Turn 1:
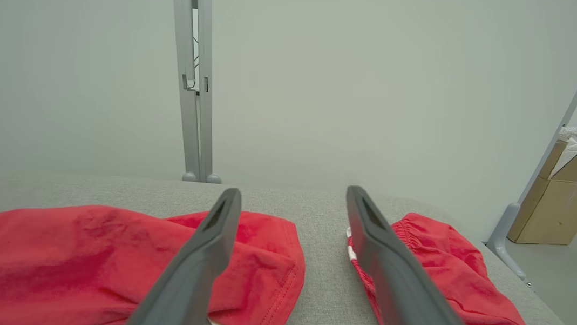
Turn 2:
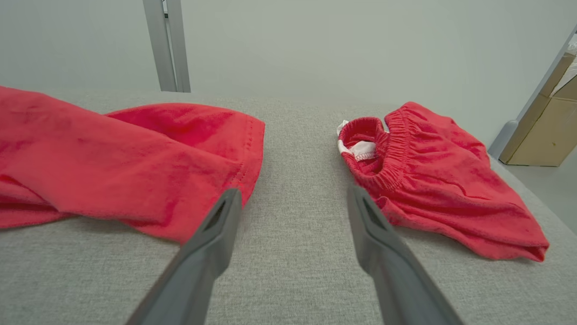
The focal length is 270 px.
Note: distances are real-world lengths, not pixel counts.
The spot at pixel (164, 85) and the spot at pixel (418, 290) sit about 73.2 centimetres from each other.
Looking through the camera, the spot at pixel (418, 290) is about 6.3 centimetres away.
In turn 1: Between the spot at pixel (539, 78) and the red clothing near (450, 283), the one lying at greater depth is the spot at pixel (539, 78).
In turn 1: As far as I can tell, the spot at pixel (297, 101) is 68.0 centimetres from the camera.
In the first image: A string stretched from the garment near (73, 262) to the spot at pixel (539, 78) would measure 99.9 centimetres.
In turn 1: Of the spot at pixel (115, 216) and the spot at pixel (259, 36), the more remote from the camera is the spot at pixel (259, 36).
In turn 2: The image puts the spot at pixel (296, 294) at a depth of 16.5 centimetres.
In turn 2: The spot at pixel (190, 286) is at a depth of 6.6 centimetres.
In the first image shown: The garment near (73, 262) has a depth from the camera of 20.9 centimetres.
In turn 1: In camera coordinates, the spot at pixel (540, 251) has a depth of 101.1 centimetres.
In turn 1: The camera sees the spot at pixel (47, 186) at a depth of 37.8 centimetres.
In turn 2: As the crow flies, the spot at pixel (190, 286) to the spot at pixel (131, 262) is 12.9 centimetres.
